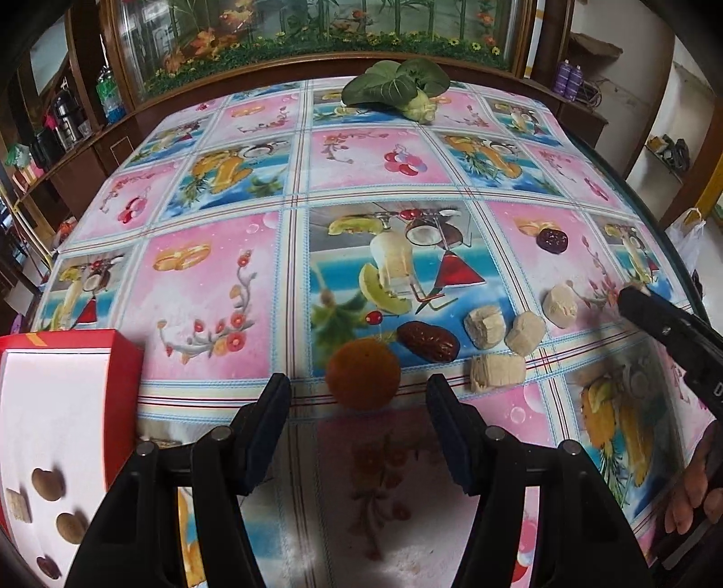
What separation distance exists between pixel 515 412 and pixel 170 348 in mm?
200

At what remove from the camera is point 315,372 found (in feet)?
0.445

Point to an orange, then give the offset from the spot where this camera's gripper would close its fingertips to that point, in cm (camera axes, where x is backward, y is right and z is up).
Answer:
[363, 375], offset (1.9, 0.2, 0.6)

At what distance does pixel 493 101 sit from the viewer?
0.346 metres

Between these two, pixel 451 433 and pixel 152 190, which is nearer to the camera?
pixel 451 433

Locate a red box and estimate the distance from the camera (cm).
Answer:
[121, 362], 11.1 cm

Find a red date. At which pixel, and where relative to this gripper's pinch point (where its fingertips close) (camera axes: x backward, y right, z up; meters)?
[428,339], offset (0.000, 0.034, 0.018)

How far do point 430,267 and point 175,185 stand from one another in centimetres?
27.0

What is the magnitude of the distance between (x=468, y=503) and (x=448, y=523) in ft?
0.046

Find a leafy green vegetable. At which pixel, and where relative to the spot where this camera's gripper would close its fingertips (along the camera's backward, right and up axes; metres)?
(398, 88), offset (-0.134, 0.049, 0.302)

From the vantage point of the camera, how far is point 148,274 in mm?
169

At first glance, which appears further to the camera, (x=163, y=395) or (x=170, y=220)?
(x=170, y=220)

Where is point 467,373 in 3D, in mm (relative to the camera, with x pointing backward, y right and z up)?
(-135, 56, -35)

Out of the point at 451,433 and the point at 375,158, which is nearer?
the point at 451,433

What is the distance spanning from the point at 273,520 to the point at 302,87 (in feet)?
1.720

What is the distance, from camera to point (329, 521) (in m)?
0.097

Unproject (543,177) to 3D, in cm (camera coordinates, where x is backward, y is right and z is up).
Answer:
(-24.5, 21.5, 14.9)

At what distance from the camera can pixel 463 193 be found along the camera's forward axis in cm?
21.2

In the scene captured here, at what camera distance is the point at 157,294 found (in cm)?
15.9

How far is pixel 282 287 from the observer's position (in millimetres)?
162

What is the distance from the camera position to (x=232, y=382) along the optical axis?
131 millimetres
